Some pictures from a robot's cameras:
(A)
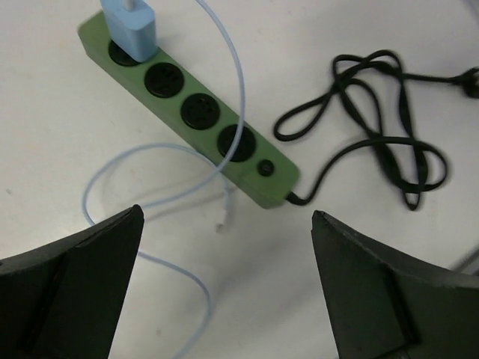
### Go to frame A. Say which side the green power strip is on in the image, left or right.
Left

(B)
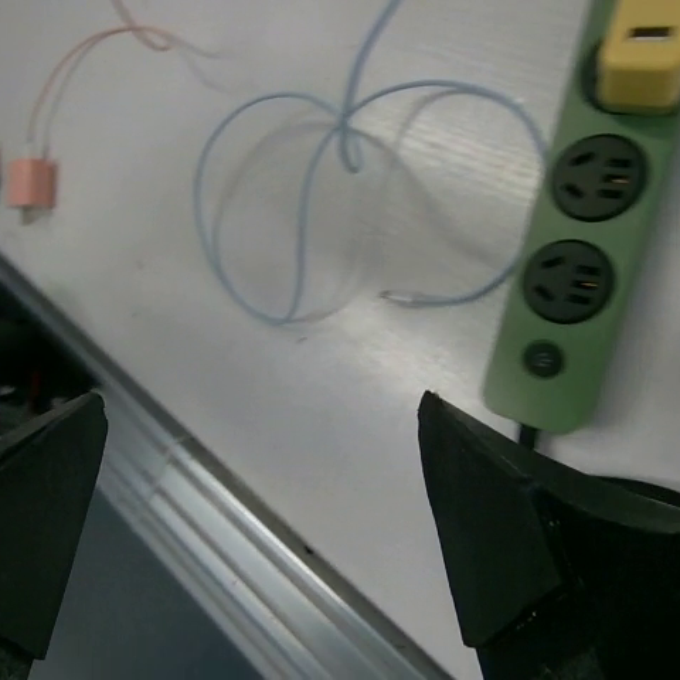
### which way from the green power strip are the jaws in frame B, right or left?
Left

